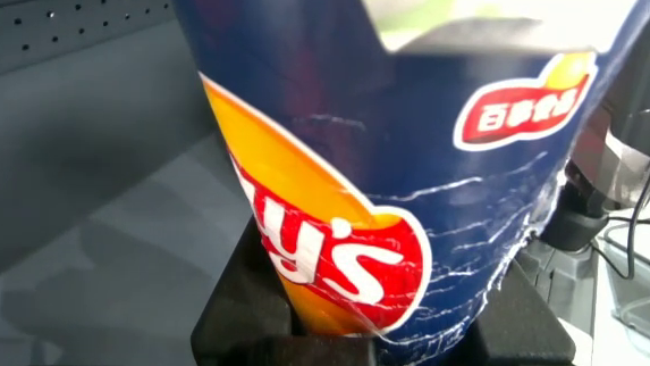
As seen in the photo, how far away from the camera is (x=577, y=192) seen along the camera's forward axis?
422mm

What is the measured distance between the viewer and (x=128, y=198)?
27.9 centimetres

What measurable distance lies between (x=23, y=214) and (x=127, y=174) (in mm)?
70

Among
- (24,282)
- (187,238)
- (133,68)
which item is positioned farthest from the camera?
(133,68)

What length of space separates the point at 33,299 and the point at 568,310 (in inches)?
20.04

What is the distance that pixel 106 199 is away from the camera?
27.2 cm

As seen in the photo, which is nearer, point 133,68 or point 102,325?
point 102,325

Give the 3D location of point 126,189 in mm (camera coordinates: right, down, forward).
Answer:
(-151, 5, 283)

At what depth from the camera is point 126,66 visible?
1.180 ft

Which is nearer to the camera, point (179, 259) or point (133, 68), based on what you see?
point (179, 259)

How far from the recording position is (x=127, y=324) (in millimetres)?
229

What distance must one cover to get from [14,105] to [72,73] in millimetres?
57

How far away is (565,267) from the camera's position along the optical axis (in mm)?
460

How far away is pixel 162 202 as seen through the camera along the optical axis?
288 millimetres

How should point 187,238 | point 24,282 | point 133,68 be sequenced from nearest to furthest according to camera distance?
point 24,282
point 187,238
point 133,68

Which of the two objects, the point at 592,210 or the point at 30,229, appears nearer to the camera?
the point at 30,229

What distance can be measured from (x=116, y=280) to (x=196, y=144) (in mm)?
137

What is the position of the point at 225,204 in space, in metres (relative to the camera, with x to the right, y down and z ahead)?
(-0.083, 0.017, 0.309)

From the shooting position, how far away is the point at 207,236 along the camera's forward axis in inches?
11.20

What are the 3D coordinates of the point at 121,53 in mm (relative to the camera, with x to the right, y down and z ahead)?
(-201, -128, 366)

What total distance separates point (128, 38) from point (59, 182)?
18.9 cm

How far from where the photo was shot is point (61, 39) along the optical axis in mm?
331

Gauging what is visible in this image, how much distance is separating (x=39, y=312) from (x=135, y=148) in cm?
13.9
